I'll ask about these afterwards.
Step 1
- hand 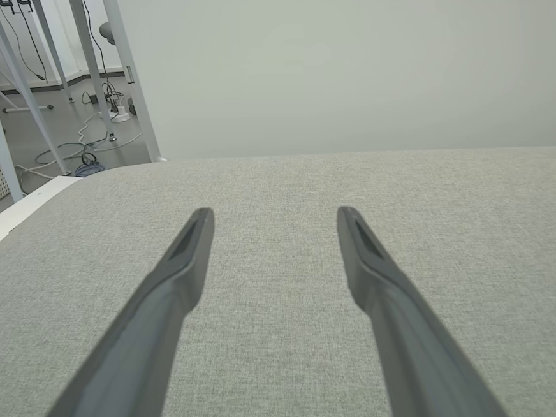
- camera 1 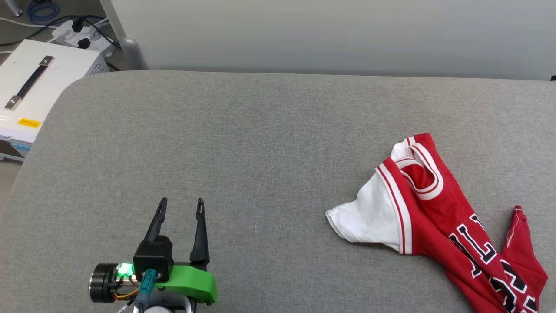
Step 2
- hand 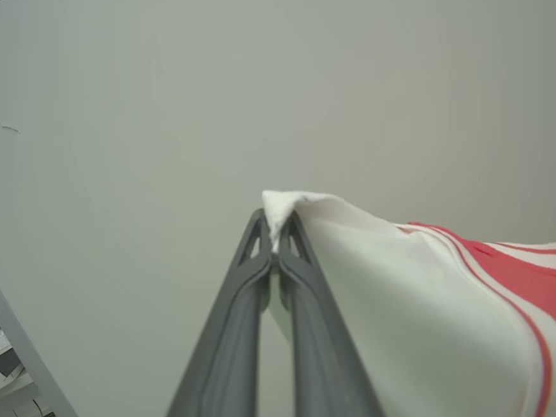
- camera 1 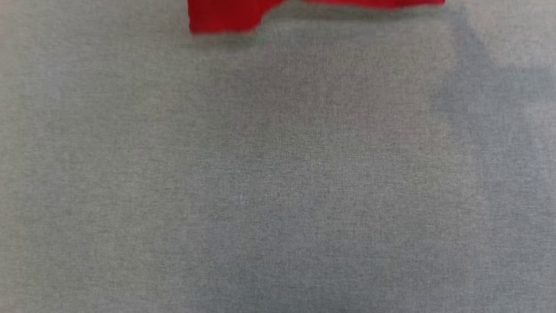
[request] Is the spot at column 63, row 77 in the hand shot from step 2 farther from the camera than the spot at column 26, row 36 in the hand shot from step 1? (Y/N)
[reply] N
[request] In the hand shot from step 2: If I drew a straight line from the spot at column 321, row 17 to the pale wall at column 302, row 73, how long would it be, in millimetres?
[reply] 75 mm
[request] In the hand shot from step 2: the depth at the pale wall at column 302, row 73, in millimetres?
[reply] 402 mm
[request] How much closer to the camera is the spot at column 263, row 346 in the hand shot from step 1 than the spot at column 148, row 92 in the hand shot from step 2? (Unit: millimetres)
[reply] 182 mm
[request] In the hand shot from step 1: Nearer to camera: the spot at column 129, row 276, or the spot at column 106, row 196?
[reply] The spot at column 129, row 276
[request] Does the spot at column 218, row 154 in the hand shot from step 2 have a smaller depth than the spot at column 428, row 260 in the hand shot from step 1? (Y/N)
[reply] N
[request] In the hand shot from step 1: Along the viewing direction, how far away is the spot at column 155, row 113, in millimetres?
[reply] 673 mm
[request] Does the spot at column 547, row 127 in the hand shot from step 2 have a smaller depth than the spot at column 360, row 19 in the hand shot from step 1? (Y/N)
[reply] Y
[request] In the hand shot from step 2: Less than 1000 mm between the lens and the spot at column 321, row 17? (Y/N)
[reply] Y
